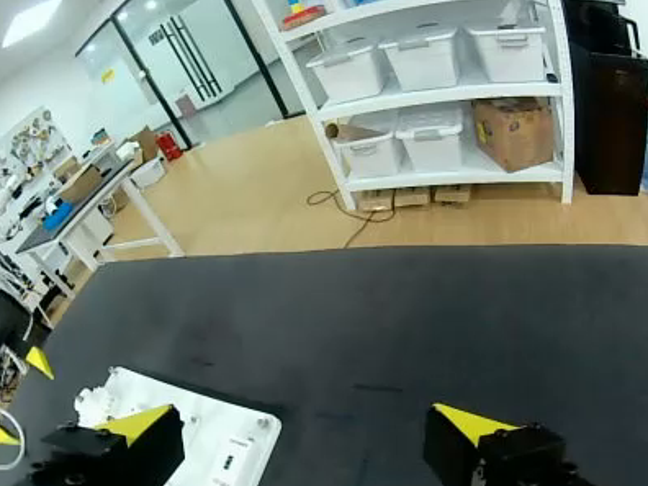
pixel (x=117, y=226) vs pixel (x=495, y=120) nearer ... pixel (x=495, y=120)
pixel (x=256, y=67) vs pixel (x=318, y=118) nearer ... pixel (x=318, y=118)
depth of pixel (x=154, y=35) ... 2.81 meters
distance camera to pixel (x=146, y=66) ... 3.05 meters
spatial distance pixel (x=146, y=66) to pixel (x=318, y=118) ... 2.82 meters
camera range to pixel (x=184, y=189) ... 2.92 meters
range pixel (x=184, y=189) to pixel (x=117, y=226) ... 0.80 meters
